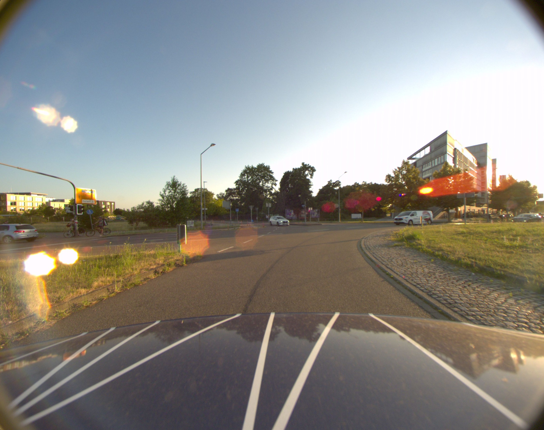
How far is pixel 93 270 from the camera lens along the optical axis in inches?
212

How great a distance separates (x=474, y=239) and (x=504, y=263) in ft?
19.3

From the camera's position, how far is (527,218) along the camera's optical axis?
1196 inches

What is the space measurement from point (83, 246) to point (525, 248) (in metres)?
21.7

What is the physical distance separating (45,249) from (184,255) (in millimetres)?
11136

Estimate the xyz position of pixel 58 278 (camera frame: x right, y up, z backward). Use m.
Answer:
(-5.33, -1.51, -4.75)

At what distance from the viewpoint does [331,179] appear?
7596cm

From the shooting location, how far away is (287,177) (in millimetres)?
54092

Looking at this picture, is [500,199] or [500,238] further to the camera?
[500,199]

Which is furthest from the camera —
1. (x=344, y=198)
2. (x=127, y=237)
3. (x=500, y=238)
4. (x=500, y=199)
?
(x=344, y=198)

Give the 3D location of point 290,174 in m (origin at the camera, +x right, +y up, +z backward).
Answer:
(5.08, 12.04, -54.27)

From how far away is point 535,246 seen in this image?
22.8ft

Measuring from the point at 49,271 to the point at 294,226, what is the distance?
23.8 meters

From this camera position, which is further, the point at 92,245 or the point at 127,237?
the point at 127,237

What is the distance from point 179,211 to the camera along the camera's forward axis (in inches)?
1132

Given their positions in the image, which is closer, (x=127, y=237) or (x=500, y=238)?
(x=500, y=238)

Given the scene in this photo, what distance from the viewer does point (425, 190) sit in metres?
38.8

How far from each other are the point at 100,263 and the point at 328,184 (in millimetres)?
76622

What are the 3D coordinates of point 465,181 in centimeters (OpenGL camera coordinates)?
(3785, 703, -3752)

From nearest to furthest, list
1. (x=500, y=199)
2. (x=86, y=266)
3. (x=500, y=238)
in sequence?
(x=86, y=266)
(x=500, y=238)
(x=500, y=199)

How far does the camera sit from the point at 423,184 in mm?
37358

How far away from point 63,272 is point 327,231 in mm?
16560

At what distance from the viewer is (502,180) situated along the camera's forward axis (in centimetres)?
5198
